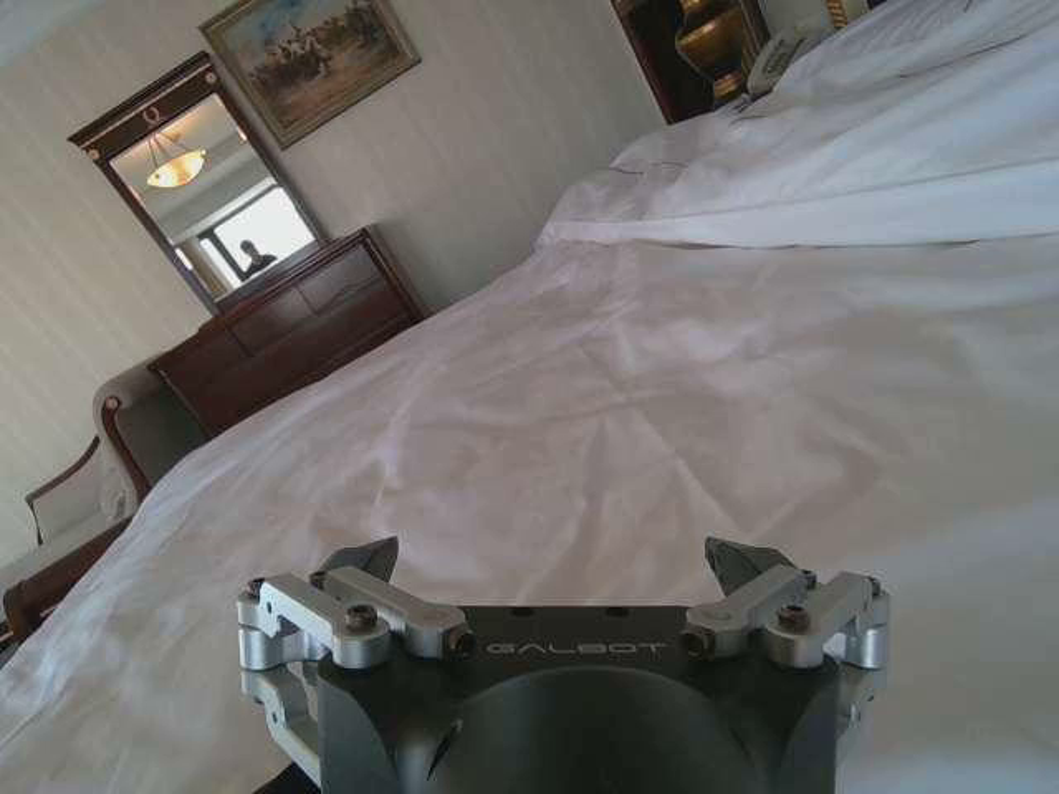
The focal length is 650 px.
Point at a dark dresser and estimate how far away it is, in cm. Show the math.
Location: (336, 305)
Edge pixels: (180, 399), (398, 267)
Span in the image = sqrt((398 - 180)^2 + (399 - 267)^2) = 255 px
Actual span: about 116.5 cm
Depth = focal length * actual span / span in the image = 650 * 116.5 / 255 = 297.0 cm
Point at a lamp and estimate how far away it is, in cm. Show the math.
Location: (182, 166)
Edge pixels: (177, 139), (177, 186)
Span in the image = 186 - 139 = 47 px
Actual span: about 21.0 cm
Depth = focal length * actual span / span in the image = 650 * 21.0 / 47 = 290.4 cm
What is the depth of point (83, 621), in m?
0.835
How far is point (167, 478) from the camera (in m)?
1.397
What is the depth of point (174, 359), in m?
2.887
